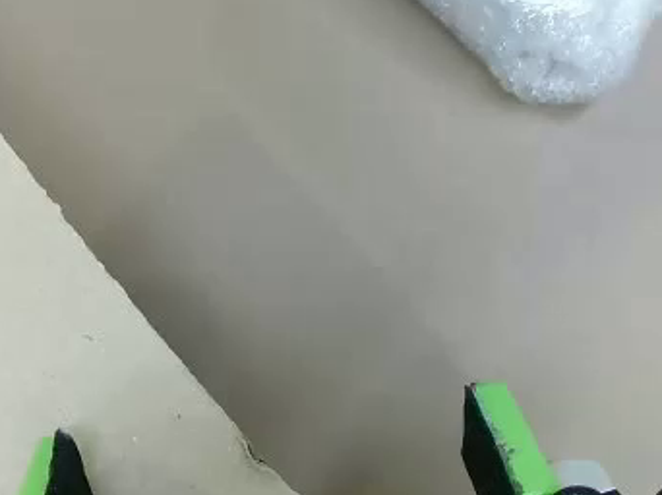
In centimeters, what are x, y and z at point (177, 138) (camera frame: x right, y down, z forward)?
(-5.7, -4.1, 25.4)

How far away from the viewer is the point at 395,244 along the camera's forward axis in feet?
0.813

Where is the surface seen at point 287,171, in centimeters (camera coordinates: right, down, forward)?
(-1.5, -2.8, 25.1)

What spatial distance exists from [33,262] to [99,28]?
149 millimetres

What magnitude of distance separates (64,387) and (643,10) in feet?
0.681

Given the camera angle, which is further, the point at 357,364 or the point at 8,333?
the point at 357,364

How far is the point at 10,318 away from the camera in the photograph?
143 mm

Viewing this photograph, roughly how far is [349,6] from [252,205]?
0.084m

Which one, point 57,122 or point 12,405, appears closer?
point 12,405

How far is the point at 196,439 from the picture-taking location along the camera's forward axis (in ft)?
0.460

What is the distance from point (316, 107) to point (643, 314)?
0.144 m

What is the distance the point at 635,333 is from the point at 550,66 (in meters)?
0.101

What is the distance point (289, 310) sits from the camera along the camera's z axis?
248 mm

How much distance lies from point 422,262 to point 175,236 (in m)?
0.090

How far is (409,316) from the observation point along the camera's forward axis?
0.246 metres

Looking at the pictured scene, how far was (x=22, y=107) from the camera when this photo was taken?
0.847 feet

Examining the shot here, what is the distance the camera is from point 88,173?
255mm

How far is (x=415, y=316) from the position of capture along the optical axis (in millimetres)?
246

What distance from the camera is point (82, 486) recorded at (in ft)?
0.442

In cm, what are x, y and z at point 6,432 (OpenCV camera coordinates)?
(-7.2, 4.3, 14.2)

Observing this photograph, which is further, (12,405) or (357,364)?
(357,364)
